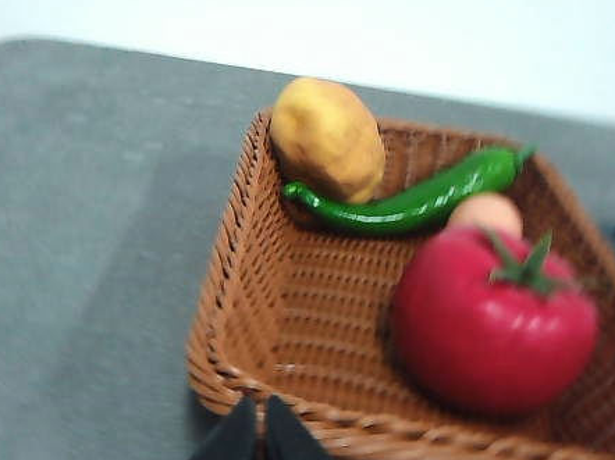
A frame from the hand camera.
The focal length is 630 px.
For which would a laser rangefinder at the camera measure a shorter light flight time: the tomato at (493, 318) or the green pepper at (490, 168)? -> the tomato
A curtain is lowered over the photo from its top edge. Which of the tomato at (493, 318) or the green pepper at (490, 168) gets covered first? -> the green pepper
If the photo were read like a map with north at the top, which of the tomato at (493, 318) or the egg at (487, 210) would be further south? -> the tomato
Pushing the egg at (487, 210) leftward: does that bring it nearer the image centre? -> yes
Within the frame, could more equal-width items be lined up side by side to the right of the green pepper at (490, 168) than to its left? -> no
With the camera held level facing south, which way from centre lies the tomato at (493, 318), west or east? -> west
